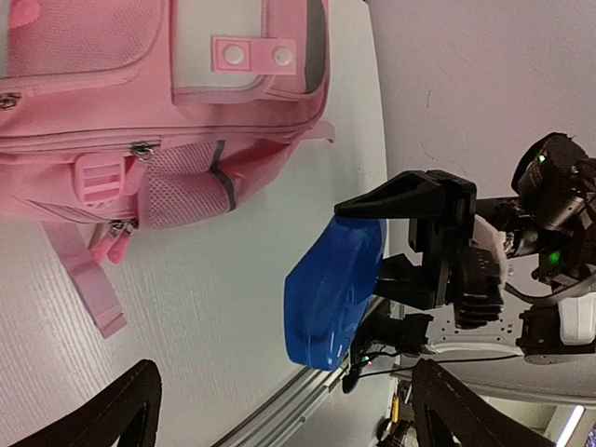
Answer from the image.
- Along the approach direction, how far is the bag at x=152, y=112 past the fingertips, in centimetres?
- Approx. 12.4 centimetres
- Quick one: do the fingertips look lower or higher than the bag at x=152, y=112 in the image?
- Lower
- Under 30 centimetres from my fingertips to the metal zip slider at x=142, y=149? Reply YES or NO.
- YES
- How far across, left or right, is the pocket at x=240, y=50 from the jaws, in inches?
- 1.3 inches to the left
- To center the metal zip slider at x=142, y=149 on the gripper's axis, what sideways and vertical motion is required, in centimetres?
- 9.5 centimetres to the left and 4.7 centimetres up
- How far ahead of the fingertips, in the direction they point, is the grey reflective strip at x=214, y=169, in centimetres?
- Approx. 20.0 centimetres
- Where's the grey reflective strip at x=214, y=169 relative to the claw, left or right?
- Left
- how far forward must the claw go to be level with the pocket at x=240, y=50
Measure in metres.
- Approx. 0.149 metres
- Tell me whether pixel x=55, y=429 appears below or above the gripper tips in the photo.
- Below
